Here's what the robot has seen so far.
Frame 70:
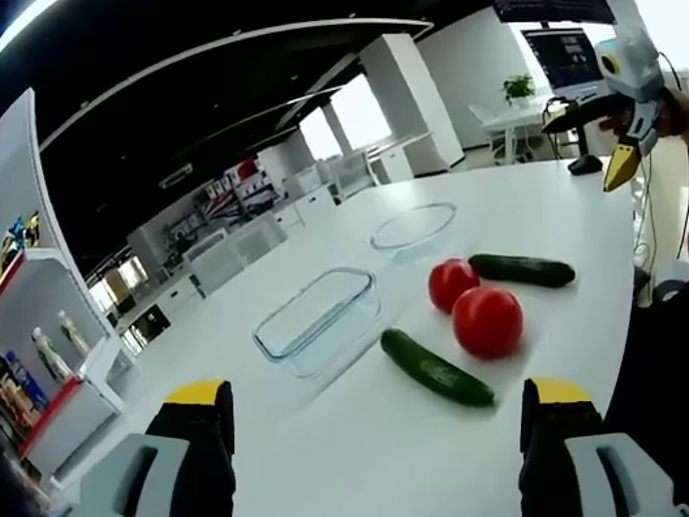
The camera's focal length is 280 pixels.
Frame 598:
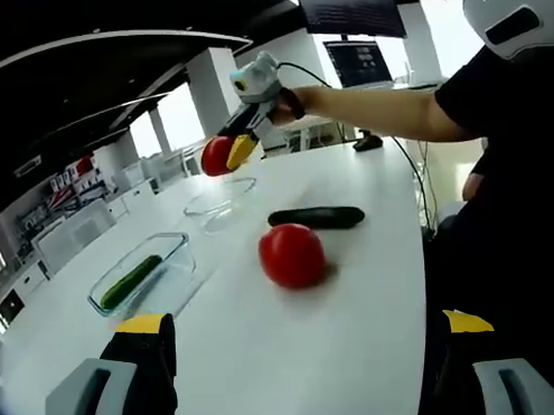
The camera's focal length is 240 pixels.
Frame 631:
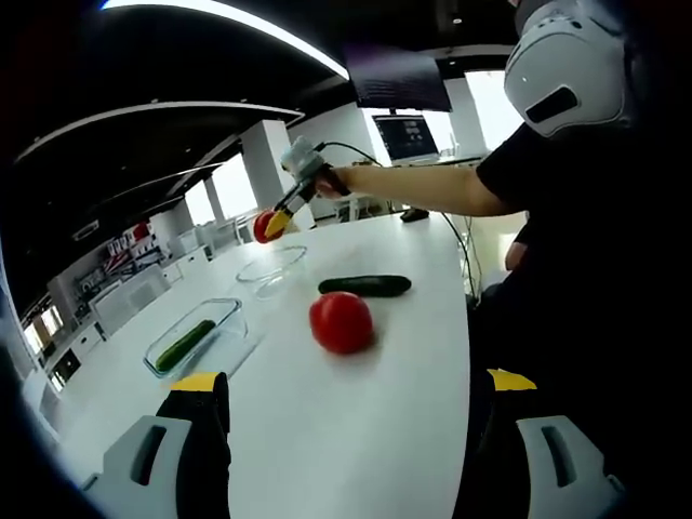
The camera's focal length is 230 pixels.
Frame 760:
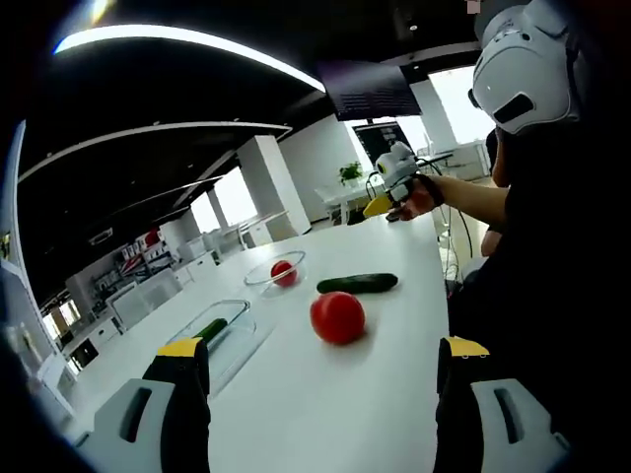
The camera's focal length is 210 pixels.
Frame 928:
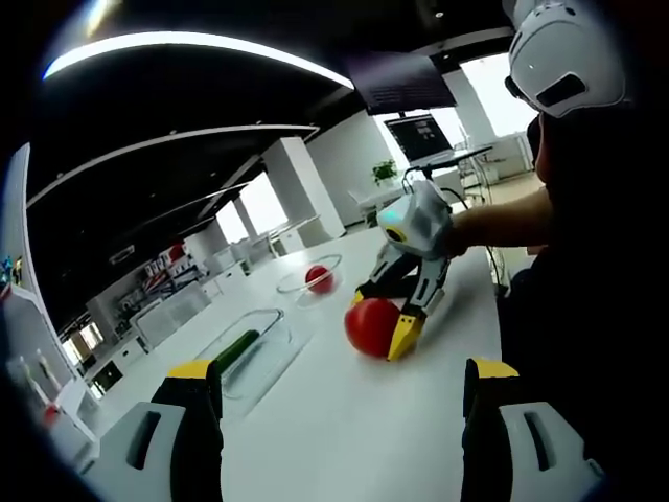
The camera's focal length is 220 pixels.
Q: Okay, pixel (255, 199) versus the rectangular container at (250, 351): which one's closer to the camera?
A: the rectangular container at (250, 351)
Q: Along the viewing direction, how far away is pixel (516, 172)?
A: 3188 mm
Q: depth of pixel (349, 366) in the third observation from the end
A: 236 mm
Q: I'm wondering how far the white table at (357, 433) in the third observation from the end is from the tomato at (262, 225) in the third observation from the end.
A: 383 mm
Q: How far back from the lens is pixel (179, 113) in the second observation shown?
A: 5196 mm
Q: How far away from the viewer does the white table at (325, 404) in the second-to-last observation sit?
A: 171 mm
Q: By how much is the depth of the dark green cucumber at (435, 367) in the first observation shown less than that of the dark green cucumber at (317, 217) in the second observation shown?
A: 113 mm
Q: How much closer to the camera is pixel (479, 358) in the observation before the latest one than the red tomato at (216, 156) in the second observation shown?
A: 291 mm
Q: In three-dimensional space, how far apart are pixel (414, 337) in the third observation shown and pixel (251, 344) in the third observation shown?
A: 245 mm
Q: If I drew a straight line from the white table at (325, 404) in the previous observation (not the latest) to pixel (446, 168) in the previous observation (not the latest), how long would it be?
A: 4818 mm
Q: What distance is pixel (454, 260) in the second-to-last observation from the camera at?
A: 1577 mm
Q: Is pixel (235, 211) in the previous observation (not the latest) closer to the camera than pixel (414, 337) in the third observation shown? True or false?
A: false
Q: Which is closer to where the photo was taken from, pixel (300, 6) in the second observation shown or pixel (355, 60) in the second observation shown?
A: pixel (300, 6) in the second observation shown
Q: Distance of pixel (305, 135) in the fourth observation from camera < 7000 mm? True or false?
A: true
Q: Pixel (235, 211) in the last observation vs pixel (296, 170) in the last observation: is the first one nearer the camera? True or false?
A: false
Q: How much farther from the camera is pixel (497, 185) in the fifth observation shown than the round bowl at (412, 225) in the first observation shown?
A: 2915 mm
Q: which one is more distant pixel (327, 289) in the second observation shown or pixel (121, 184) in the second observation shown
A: pixel (121, 184) in the second observation shown
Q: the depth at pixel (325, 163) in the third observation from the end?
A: 422 mm
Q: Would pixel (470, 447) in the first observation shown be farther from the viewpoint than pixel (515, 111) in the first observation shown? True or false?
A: false
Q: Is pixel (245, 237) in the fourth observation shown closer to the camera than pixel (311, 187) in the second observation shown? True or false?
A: false
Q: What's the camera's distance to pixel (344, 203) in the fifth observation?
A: 5384 mm
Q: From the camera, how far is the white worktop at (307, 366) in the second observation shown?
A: 166 mm
